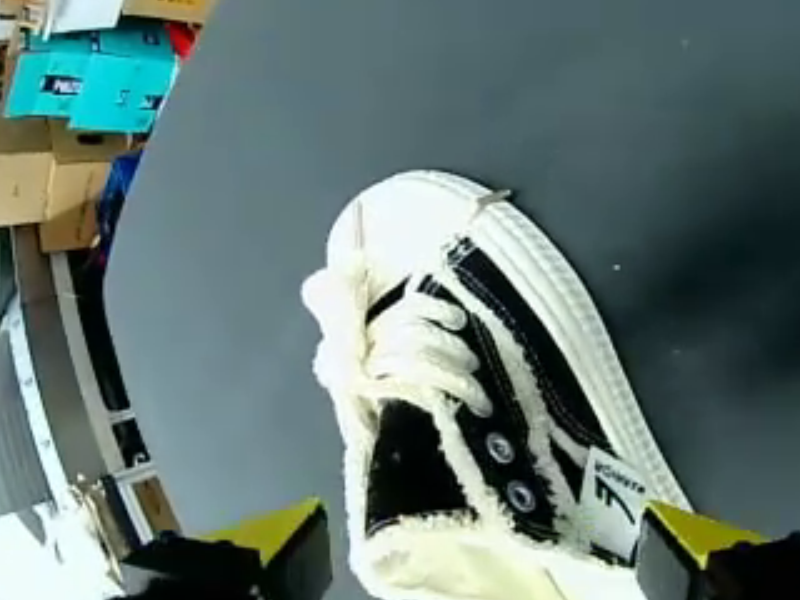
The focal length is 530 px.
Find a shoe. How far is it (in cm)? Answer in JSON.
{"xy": [478, 396], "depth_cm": 17.4}
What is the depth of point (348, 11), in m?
0.283
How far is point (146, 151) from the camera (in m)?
0.485
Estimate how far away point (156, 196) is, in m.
0.473
